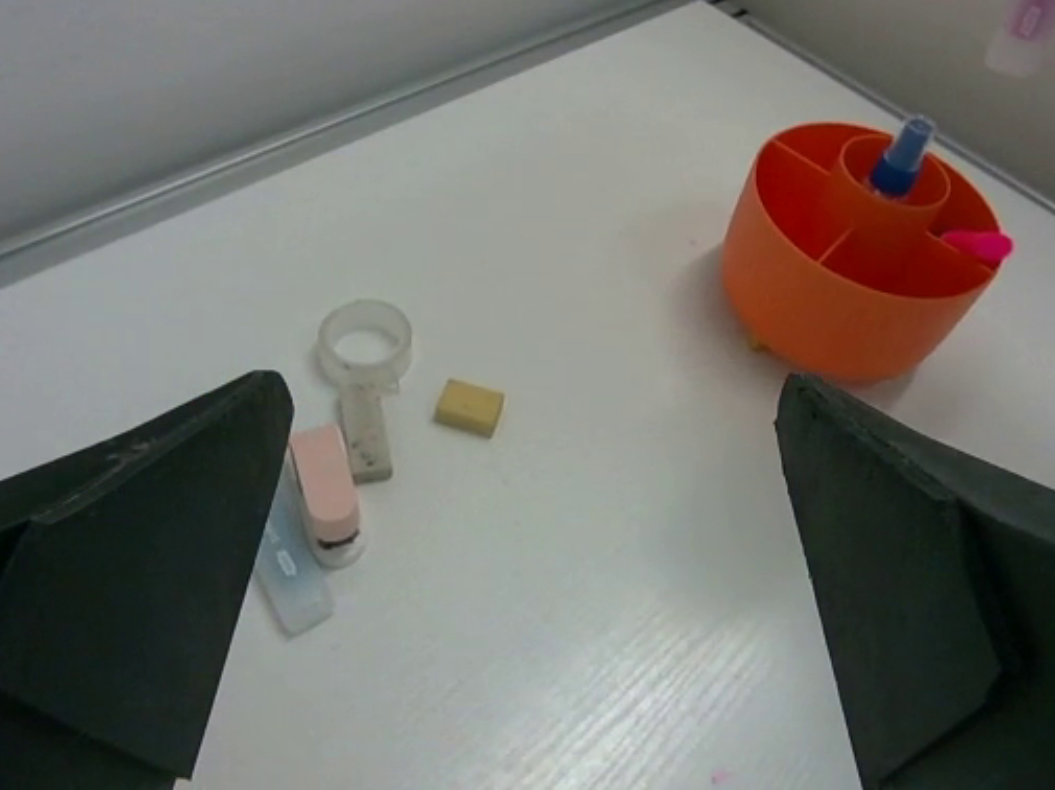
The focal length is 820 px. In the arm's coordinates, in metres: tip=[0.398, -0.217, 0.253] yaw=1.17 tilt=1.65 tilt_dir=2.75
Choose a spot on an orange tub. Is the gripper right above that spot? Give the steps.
Orange tub: pixel (878, 314)
Going straight down, the gripper lands at: (469, 764)
Error right in the image ≈ 0.193 m
Error up in the image ≈ 0.194 m
Image right, in the arm's axes = (cos(yaw), sin(yaw)) = (cos(1.17), sin(1.17)) = (0.390, 0.921)
Image up, in the arm's axes = (-sin(yaw), cos(yaw)) = (-0.921, 0.390)
Move = error right × image right + error up × image up = 0.193 × (0.390, 0.921) + 0.194 × (-0.921, 0.390) = (-0.103, 0.253) m
Target = tip + move = (0.398, -0.217) + (-0.103, 0.253) = (0.295, 0.036) m
Length of the move = √((-0.103)² + 0.253²) = 0.273 m
Lined up (within 0.02 m)? 0.273 ≥ 0.02, so no
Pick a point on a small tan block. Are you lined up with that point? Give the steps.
Small tan block: pixel (469, 408)
Going straight down, the gripper lands at: (469, 764)
Error right in the image ≈ -0.013 m
Error up in the image ≈ 0.164 m
Image right, in the arm's axes = (cos(yaw), sin(yaw)) = (cos(1.17), sin(1.17)) = (0.390, 0.921)
Image up, in the arm's axes = (-sin(yaw), cos(yaw)) = (-0.921, 0.390)
Move = error right × image right + error up × image up = -0.013 × (0.390, 0.921) + 0.164 × (-0.921, 0.390) = (-0.156, 0.052) m
Target = tip + move = (0.398, -0.217) + (-0.156, 0.052) = (0.242, -0.165) m
Length of the move = √((-0.156)² + 0.052²) = 0.164 m
Lined up (within 0.02 m)? 0.164 ≥ 0.02, so no
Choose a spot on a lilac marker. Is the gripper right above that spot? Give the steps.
Lilac marker: pixel (1026, 26)
Going straight down, the gripper lands at: (469, 764)
Error right in the image ≈ 0.219 m
Error up in the image ≈ 0.246 m
Image right, in the arm's axes = (cos(yaw), sin(yaw)) = (cos(1.17), sin(1.17)) = (0.390, 0.921)
Image up, in the arm's axes = (-sin(yaw), cos(yaw)) = (-0.921, 0.390)
Move = error right × image right + error up × image up = 0.219 × (0.390, 0.921) + 0.246 × (-0.921, 0.390) = (-0.141, 0.298) m
Target = tip + move = (0.398, -0.217) + (-0.141, 0.298) = (0.257, 0.081) m
Length of the move = √((-0.141)² + 0.298²) = 0.330 m
Lined up (within 0.02 m)? 0.330 ≥ 0.02, so no
